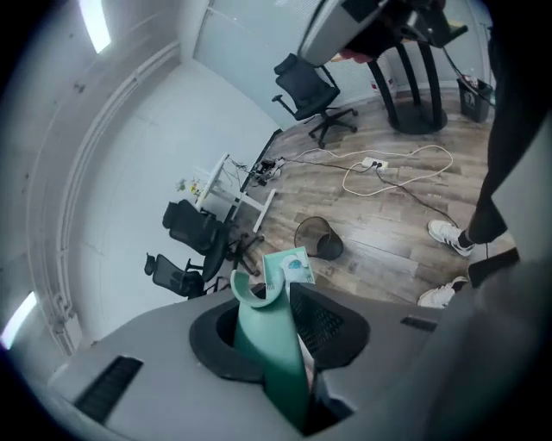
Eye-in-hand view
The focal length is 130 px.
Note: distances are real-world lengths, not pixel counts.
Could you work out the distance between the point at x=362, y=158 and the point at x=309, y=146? ~0.83 m
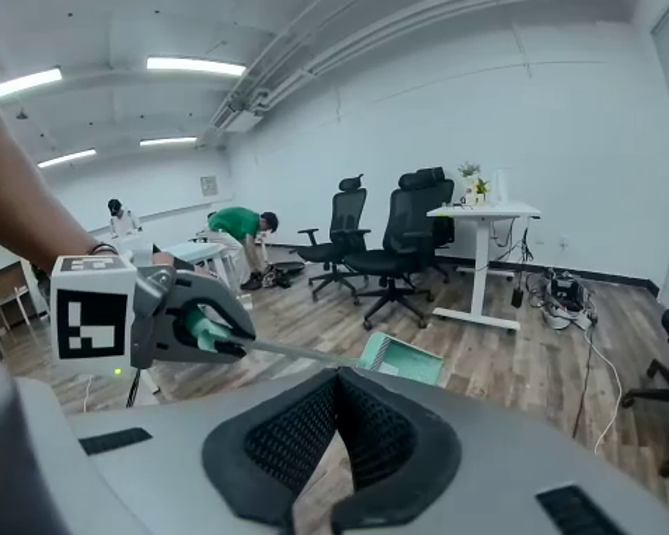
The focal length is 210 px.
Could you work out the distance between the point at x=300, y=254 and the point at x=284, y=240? ~2.78 m
